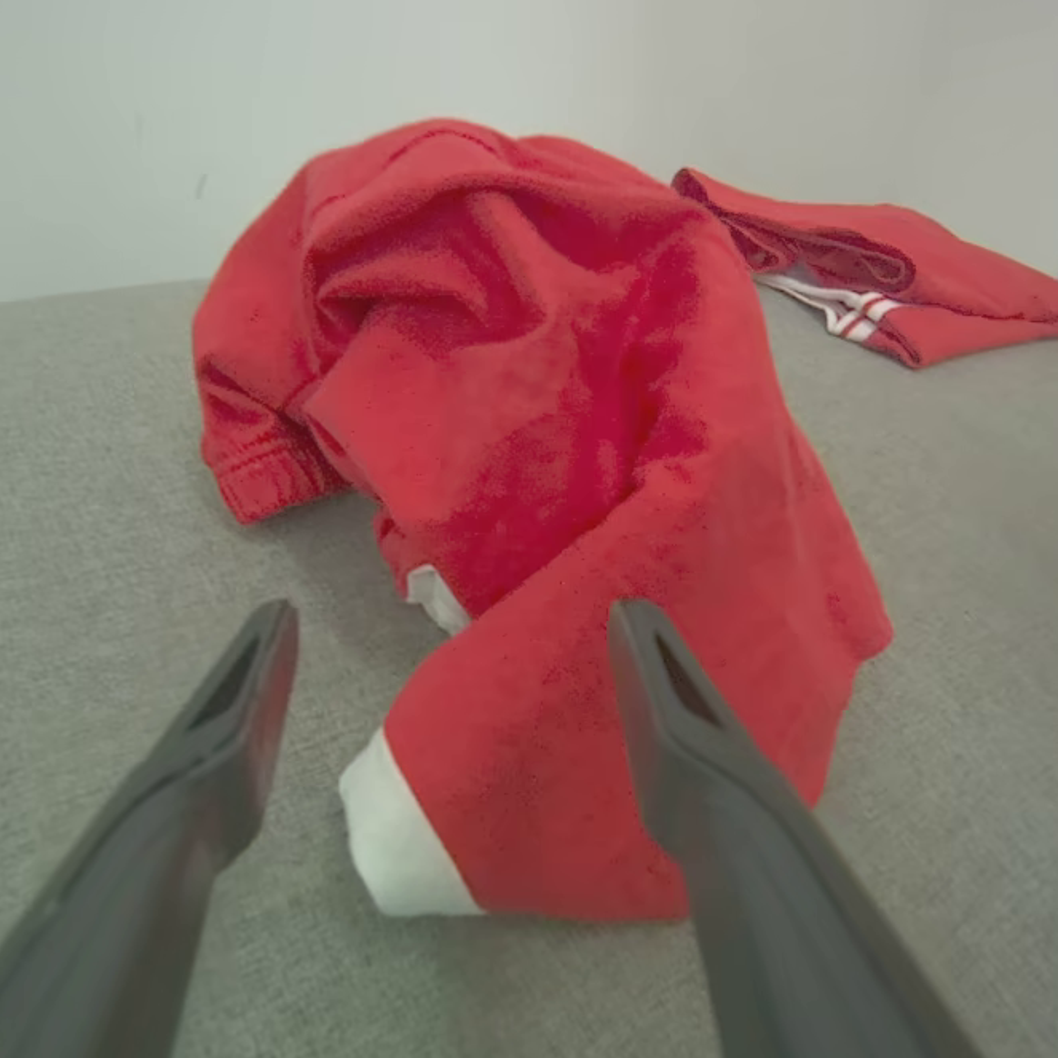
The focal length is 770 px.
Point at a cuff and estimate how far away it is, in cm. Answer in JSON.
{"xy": [391, 824], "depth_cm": 12.8}
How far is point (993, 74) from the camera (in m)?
0.80
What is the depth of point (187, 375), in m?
0.28
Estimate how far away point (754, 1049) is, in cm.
6.6
